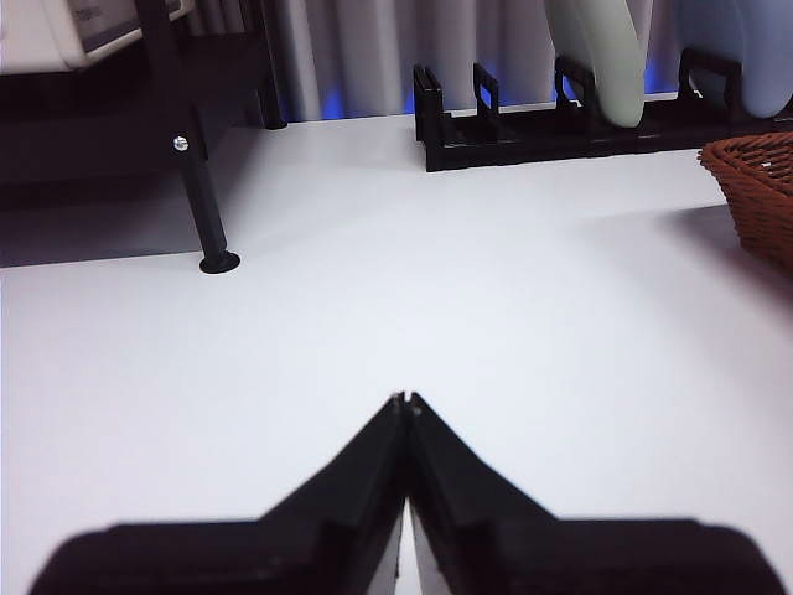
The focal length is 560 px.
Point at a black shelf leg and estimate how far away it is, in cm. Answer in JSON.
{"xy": [218, 260], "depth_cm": 41.3}
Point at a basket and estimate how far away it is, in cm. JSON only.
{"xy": [770, 220], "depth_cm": 34.8}
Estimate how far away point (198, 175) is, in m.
0.374
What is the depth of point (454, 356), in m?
0.317
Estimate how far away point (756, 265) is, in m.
0.382
